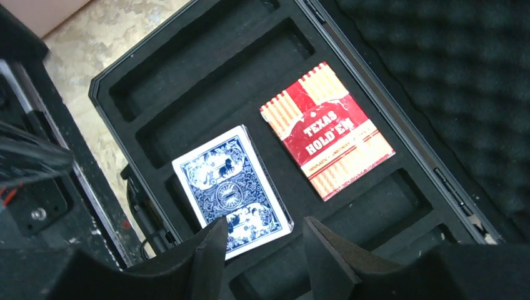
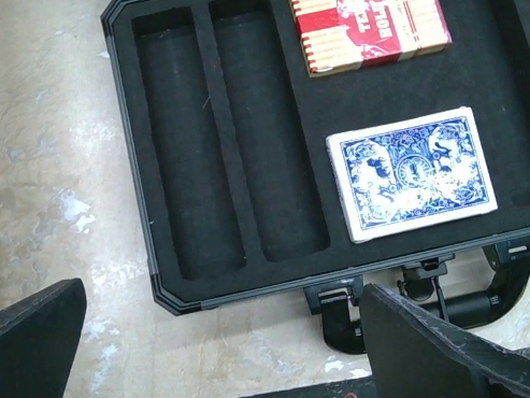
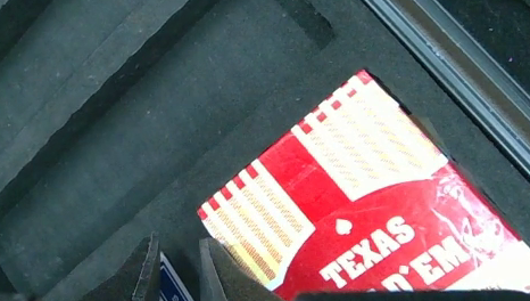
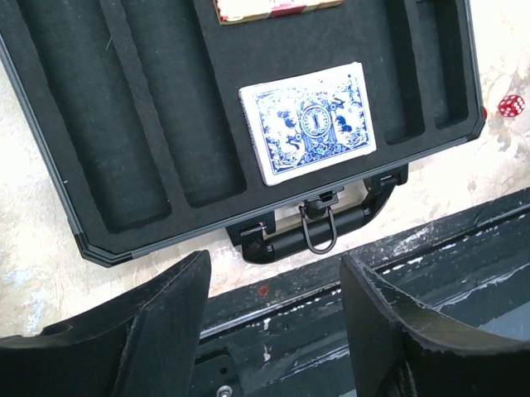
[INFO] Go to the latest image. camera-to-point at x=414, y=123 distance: 29.3 centimeters.
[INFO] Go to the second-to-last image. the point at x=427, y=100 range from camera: 14.2 centimeters.
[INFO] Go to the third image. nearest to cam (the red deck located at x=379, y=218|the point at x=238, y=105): The red deck located at x=379, y=218.
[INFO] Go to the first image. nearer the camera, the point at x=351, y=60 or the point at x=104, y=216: The point at x=351, y=60.
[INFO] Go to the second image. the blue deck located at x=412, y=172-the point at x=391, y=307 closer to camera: The point at x=391, y=307.
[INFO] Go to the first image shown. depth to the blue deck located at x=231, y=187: 21.3 centimeters.
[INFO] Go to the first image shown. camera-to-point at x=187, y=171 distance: 21.9 centimeters.
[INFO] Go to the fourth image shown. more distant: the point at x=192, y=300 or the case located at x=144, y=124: The case located at x=144, y=124.
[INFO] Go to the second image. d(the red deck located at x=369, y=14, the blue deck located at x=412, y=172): 10.4 centimeters.
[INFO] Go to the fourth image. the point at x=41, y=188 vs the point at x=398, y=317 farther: The point at x=41, y=188.
